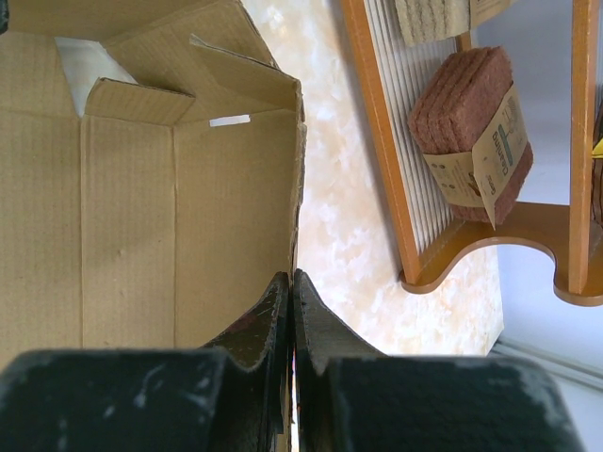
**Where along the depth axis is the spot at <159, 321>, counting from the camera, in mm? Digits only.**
228

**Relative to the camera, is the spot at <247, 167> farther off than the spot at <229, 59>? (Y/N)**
Y.

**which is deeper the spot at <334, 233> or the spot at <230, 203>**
spot at <334, 233>

